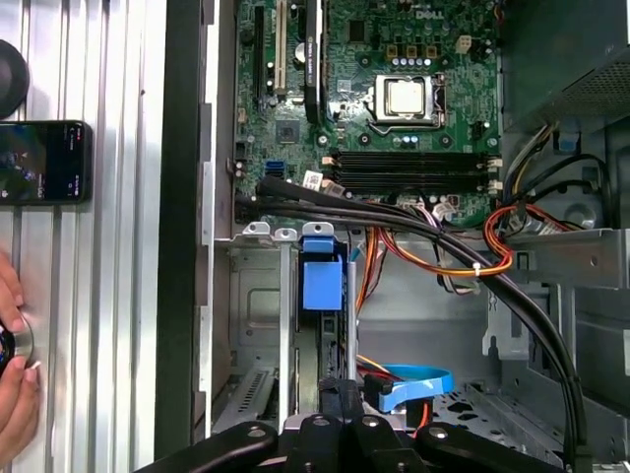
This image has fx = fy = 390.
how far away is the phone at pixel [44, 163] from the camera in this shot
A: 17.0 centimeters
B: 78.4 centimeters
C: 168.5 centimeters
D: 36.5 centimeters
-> D
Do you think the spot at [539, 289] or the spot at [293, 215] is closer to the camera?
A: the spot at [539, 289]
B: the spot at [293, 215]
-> B
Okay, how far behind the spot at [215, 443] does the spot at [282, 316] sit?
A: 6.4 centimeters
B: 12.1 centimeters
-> B
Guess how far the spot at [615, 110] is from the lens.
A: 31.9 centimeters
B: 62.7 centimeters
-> A
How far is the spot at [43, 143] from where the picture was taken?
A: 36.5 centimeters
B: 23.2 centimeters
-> A
